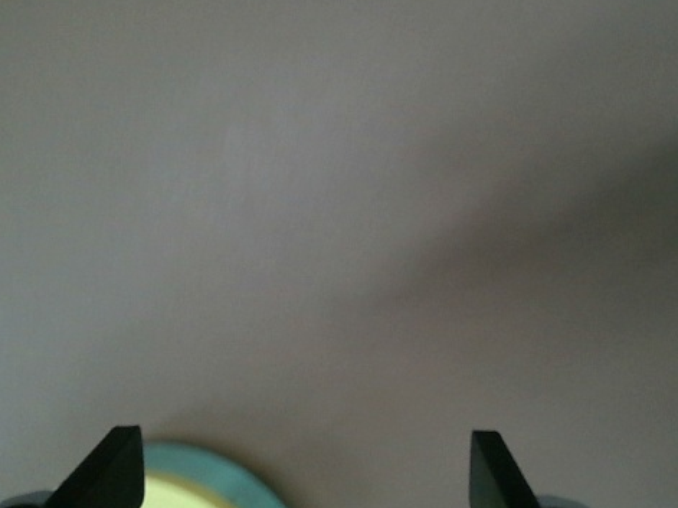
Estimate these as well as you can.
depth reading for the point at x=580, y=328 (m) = 0.301
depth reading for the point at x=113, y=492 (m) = 0.133
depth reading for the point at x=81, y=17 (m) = 0.305
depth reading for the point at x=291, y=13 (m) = 0.285
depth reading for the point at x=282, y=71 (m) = 0.294
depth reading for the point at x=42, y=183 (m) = 0.333
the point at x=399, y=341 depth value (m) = 0.321
